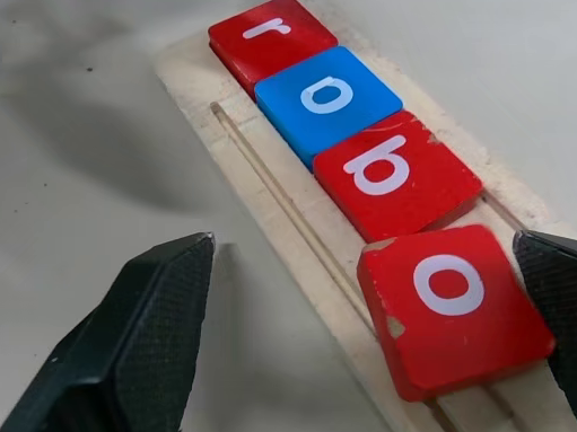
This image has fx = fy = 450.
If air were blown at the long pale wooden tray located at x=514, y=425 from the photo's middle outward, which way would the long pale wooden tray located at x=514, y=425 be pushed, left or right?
right
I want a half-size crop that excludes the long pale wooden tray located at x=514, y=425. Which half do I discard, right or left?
right
